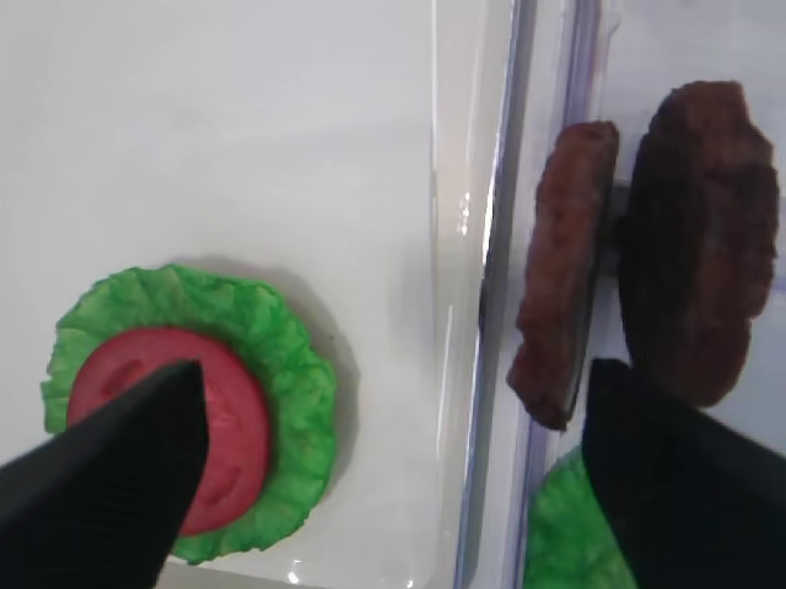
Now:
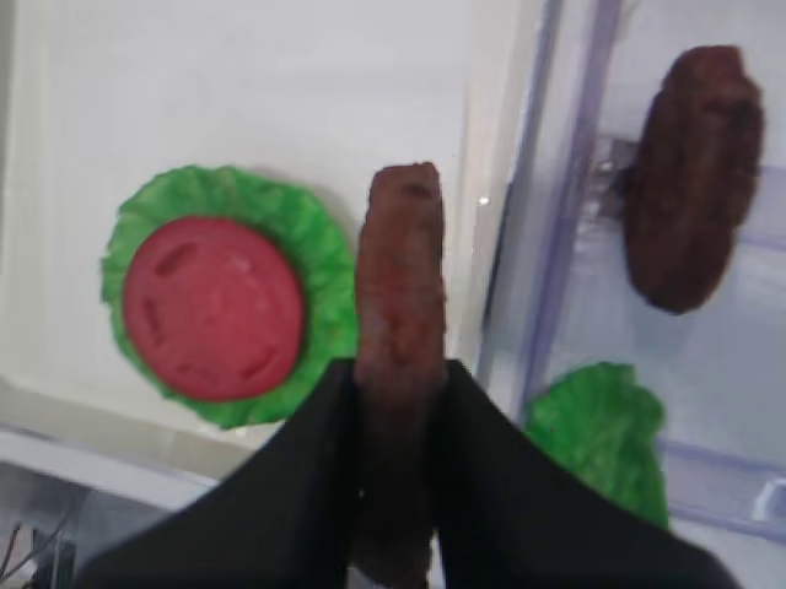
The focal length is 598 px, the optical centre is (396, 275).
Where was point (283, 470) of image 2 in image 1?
on the gripper
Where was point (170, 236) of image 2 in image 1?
[111, 352]
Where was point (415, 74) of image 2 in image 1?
[369, 139]
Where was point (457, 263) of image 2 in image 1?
[441, 344]
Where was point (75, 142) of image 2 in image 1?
[11, 251]
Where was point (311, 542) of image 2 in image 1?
on the gripper
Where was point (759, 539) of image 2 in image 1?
out of view
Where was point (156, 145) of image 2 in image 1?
[96, 245]
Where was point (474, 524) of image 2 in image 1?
on the gripper
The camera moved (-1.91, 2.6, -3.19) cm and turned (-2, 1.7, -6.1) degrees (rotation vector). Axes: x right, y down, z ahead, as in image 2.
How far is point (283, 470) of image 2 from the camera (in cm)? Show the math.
In image 1: it moves with the camera, so can't triangulate
Depth ≈ 7.8 cm
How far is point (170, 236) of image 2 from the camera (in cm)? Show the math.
In image 1: (111, 352)
Lens distortion: small
With the camera's turn undone = (111, 352) rotated by (2, -1.7, 6.1) degrees = (84, 300)
Parallax in x = 84 - 170 = -86 px
Pixels from centre = 84 - 396 = -312 px
Depth = (focal length * move right - pixels from centre * move ahead) / parallax = (598 * (-1.91) - (-312) * (-3.19)) / (-86) = (-1142.18 - 995.28) / (-86) = -2137.46 / (-86) = 24.9 cm
